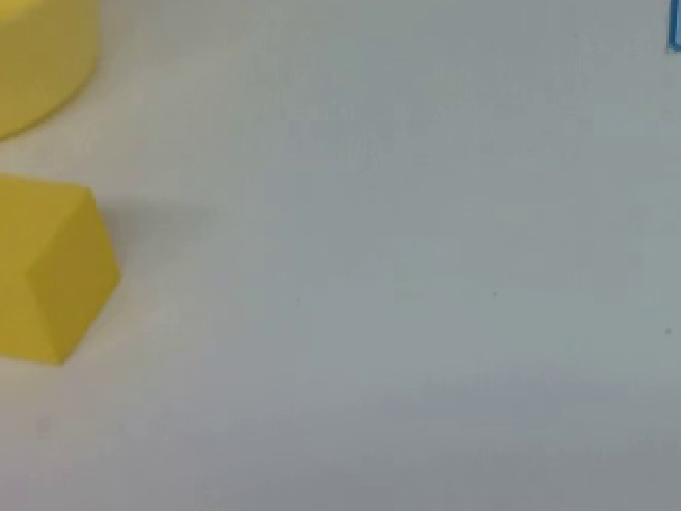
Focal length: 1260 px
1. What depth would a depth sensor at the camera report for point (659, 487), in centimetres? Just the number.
31.3
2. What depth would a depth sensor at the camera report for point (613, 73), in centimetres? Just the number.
44.4
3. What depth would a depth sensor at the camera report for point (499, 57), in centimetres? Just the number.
46.0
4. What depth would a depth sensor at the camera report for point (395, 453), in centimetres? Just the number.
33.2
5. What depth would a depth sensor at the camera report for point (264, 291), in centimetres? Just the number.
38.4
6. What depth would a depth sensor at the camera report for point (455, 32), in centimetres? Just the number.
47.6
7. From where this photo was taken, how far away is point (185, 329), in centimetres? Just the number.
37.7
